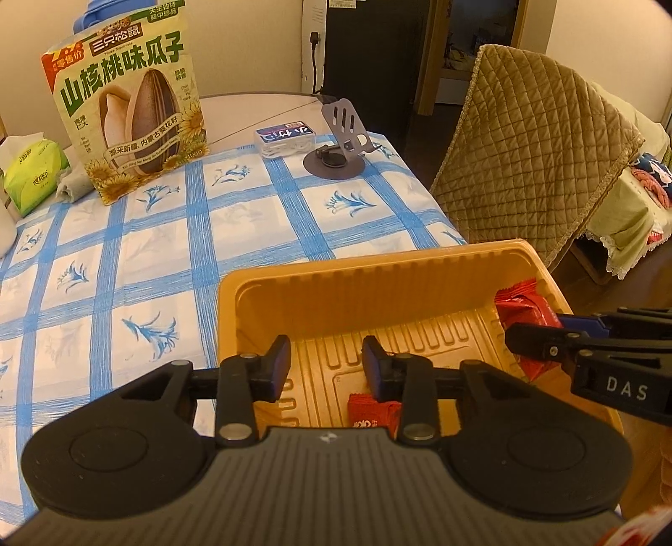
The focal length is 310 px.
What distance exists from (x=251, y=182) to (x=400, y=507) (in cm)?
40.5

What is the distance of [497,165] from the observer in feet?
2.106

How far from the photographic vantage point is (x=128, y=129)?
1.071ft

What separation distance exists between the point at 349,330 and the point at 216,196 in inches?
9.71

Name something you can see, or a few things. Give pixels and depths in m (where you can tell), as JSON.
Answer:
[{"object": "quilted chair", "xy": [529, 143], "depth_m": 0.544}, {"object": "phone stand", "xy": [349, 128], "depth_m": 0.382}, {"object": "orange plastic tray", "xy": [357, 290], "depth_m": 0.239}, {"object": "large sunflower seed bag", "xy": [130, 113], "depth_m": 0.314}, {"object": "tissue pack", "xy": [31, 174]}, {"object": "small box", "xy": [285, 136], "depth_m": 0.425}]

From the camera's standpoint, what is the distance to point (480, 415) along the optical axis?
61mm

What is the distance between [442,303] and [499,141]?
561 mm

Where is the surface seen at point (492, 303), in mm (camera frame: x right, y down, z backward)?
(164, 38, -281)

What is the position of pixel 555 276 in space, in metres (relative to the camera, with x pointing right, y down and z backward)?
(1.171, 0.059, -1.306)

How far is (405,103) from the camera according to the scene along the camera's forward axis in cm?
82.7

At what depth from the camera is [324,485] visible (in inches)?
1.79

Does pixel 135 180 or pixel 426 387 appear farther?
pixel 135 180

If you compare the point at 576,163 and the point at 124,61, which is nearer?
the point at 124,61

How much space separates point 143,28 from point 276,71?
2.622ft

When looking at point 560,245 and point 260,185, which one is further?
point 560,245

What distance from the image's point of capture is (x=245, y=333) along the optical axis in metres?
0.203

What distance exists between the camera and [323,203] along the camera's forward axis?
0.375 m

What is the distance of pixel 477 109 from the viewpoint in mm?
633
